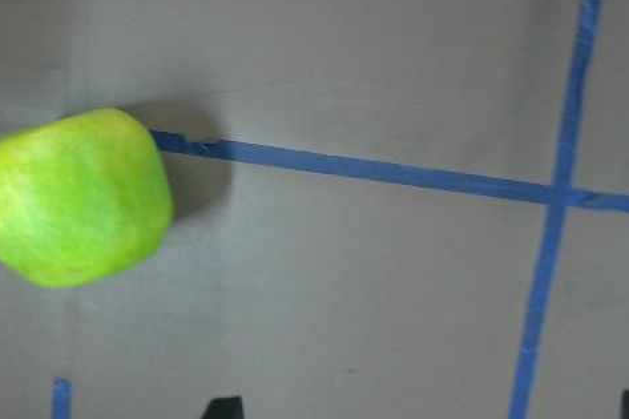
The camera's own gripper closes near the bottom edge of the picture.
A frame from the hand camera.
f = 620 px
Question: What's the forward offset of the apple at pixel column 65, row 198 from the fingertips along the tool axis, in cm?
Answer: 9.9 cm

